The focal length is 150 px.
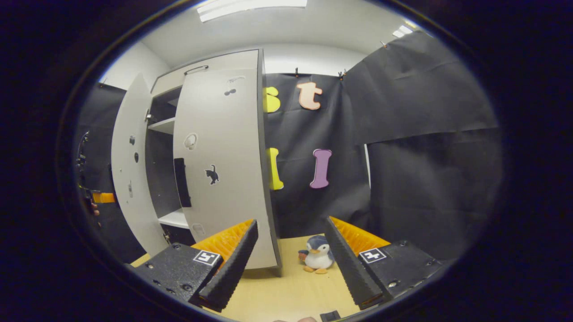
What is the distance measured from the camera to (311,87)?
97.5 centimetres

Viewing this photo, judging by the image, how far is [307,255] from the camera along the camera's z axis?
510 millimetres

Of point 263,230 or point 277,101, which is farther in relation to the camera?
point 277,101

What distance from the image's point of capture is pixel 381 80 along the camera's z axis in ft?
1.905

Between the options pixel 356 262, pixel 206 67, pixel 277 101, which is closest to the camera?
pixel 356 262

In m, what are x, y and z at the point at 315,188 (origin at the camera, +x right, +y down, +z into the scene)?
(0.213, 0.204, 1.008)

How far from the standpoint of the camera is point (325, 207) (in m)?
1.028

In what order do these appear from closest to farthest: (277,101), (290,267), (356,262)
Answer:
(356,262), (290,267), (277,101)

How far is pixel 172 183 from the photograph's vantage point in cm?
52.7

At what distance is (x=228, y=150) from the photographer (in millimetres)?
391

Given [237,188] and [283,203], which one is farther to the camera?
[283,203]

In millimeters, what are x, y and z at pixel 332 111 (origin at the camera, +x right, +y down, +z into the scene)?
(344, -449, 970)

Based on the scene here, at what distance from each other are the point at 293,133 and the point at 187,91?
28.58 inches

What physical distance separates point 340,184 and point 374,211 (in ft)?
1.165

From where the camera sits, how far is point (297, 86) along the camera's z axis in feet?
3.192

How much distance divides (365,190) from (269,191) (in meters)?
0.903

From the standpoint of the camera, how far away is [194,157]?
38.2cm

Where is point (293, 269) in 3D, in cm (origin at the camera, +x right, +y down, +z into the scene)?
(3.3, 56.9, 50.8)

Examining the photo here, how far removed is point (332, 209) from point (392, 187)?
50.8 centimetres

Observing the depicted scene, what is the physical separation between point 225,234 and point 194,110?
0.459 metres

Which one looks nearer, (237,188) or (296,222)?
(237,188)

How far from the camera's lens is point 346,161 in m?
0.997

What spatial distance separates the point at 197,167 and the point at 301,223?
2.967 ft
